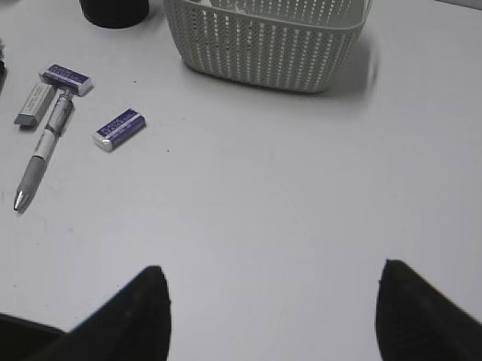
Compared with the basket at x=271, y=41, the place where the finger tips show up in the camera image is lower.
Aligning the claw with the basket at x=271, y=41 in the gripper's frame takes 0.1in to the right and 1.3in up.
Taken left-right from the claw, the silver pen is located 8.0in to the left.
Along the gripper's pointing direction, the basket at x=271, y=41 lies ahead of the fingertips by 14.3in.
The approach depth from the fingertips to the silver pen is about 11.5in.
